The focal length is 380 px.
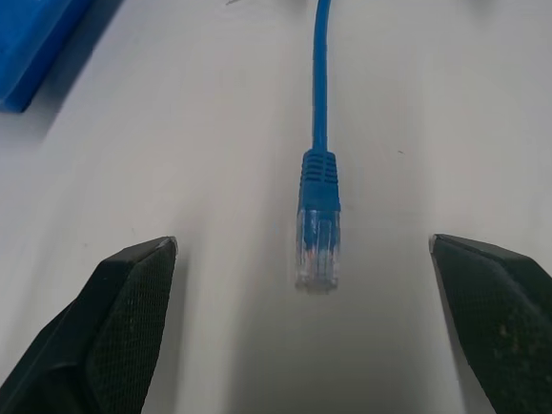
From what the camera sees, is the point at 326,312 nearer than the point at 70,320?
No

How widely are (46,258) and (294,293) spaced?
8.1 cm

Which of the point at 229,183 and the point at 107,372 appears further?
the point at 229,183

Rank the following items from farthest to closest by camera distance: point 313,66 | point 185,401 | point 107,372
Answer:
point 313,66 → point 185,401 → point 107,372

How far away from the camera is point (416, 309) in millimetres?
97

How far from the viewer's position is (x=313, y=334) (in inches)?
3.81

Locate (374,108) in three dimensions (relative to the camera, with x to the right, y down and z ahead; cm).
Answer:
(3.2, -3.3, 12.4)

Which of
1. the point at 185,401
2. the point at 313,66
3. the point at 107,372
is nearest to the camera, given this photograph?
the point at 107,372

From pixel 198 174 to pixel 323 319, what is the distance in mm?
61

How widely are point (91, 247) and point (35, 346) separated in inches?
2.47

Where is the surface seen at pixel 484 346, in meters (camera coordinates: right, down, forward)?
(0.042, 0.028, 0.075)

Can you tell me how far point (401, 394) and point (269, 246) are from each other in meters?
0.051

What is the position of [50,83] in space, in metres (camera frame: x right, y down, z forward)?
(-0.098, -0.054, 0.162)

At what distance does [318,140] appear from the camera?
0.120 m

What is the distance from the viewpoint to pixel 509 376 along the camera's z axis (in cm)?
6.8

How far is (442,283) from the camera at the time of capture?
0.317 feet

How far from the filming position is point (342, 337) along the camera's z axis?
96mm

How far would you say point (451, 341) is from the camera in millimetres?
93

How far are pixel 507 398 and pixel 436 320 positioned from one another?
2.8 cm

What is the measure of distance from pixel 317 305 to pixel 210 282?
0.102 feet

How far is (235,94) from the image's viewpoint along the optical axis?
0.136 meters

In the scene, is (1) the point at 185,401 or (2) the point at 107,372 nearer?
(2) the point at 107,372

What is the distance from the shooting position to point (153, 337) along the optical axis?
0.271 feet
